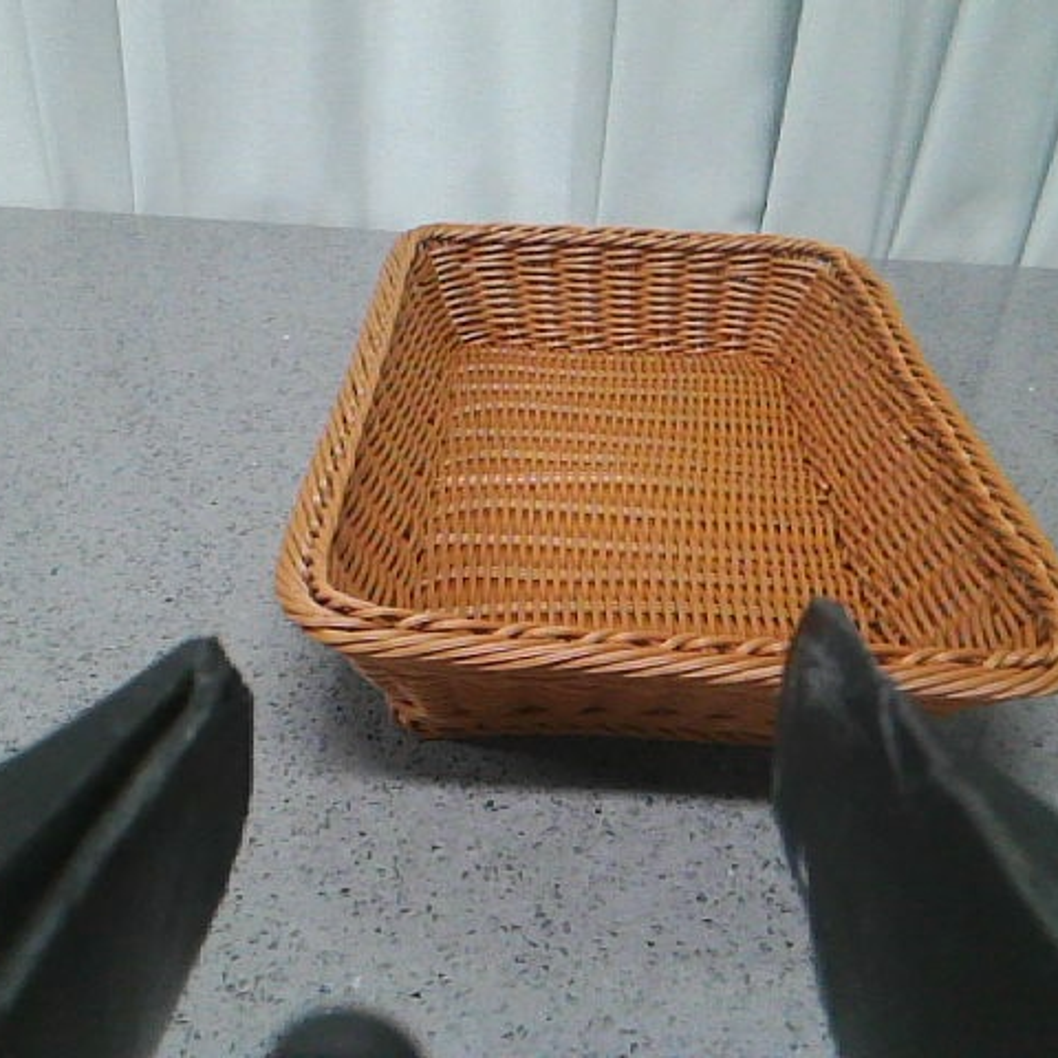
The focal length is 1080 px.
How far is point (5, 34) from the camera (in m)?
0.685
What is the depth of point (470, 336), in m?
0.577
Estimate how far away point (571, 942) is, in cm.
29.4
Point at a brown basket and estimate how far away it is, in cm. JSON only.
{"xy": [611, 441], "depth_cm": 50.2}
